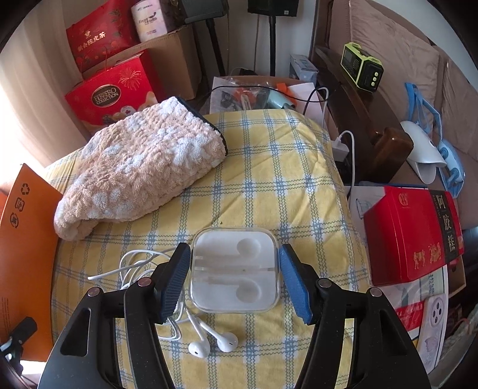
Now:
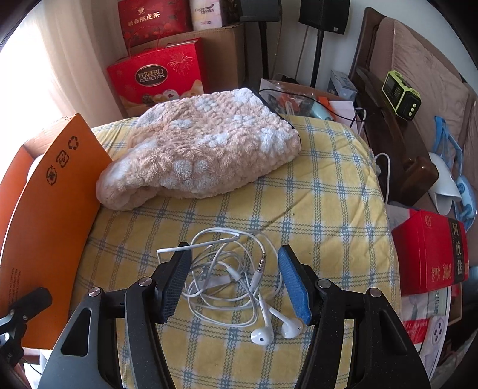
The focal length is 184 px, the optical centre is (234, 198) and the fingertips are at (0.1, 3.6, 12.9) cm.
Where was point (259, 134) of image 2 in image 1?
[174, 147]
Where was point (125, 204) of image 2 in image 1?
[76, 235]
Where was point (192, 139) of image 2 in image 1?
[115, 166]
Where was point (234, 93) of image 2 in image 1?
[161, 105]
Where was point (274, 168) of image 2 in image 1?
[199, 177]
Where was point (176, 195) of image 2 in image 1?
[112, 221]
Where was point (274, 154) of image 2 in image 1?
[190, 165]
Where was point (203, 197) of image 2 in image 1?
[133, 220]
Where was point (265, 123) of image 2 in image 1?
[186, 131]
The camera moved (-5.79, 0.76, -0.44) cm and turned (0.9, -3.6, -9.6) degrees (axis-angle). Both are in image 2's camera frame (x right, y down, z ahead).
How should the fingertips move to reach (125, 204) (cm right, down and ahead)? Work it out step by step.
In image 1: (76, 235)
Lens distortion: too large to triangulate
Estimated depth ≈ 14.3 cm
Right of the camera ≈ -9.7 cm
Down from the camera ≈ 0.5 cm
From the fingertips = (right, down, depth) - fingertips = (-9.7, 0.5, 14.3) - (0.1, 3.6, 12.9) = (-9.8, -3.1, 1.4) cm
Between the fingers? no
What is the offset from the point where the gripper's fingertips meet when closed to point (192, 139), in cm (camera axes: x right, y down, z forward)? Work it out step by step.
In image 1: (115, 166)
Lens distortion: too large to triangulate
Estimated depth ≈ 15.4 cm
Right of the camera ≈ -3.7 cm
Down from the camera ≈ -5.2 cm
From the fingertips = (right, down, depth) - fingertips = (-3.7, -5.2, 15.4) - (0.1, 3.6, 12.9) = (-3.8, -8.8, 2.5) cm
Between the fingers? no
